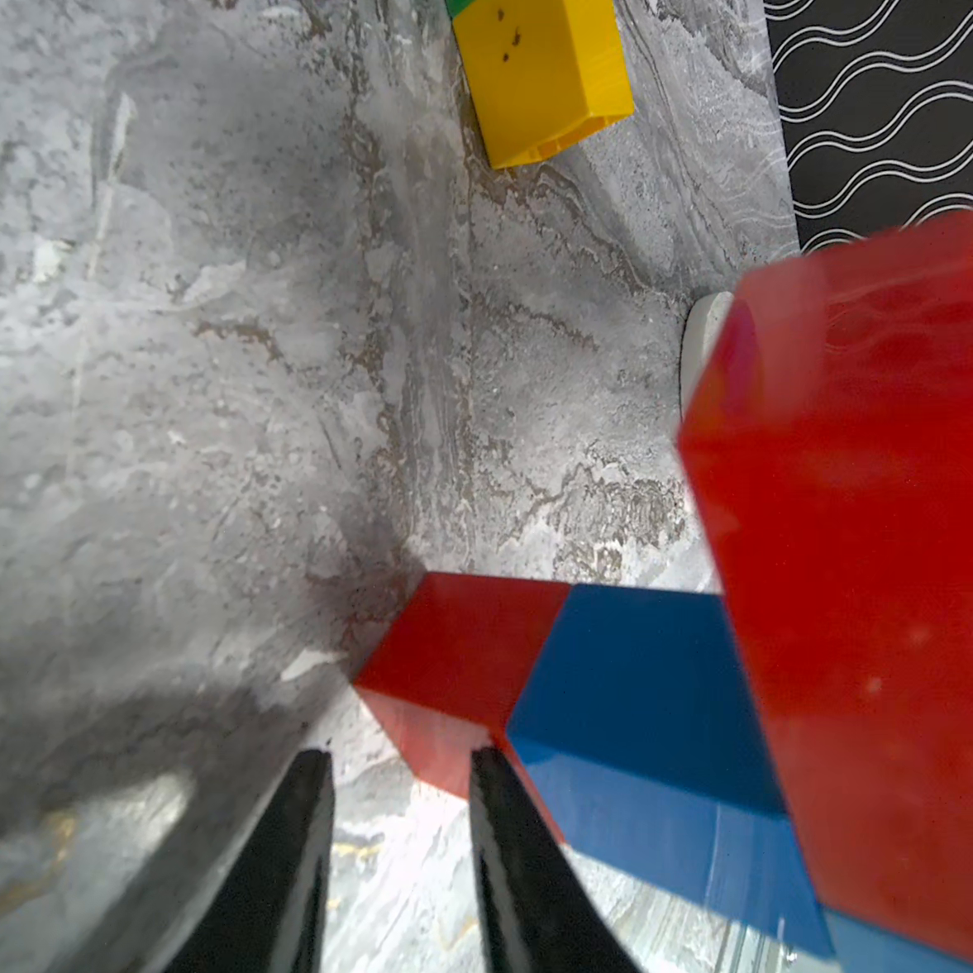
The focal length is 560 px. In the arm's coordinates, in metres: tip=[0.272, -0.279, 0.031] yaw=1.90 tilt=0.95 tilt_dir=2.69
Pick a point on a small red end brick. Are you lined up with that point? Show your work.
Small red end brick: at (450, 654)
Spot straight below the gripper: (330, 752)
Gap right in the image: about 0.015 m
Gap up in the image: about 0.018 m
Image right, in the arm's axes = (cos(yaw), sin(yaw)) = (cos(1.90), sin(1.90)) = (-0.323, 0.946)
Image up, in the arm's axes = (-sin(yaw), cos(yaw)) = (-0.946, -0.323)
Move = gap right * image right + gap up * image up = 0.015 * (-0.323, 0.946) + 0.018 * (-0.946, -0.323) = (-0.022, 0.008) m
Target = tip + move = (0.272, -0.279) + (-0.022, 0.008) = (0.250, -0.271) m
Distance to move = sqrt((-0.022)^2 + 0.008^2) = 0.023 m
Lined up (within 0.02 m)? 0.023 >= 0.02, so no
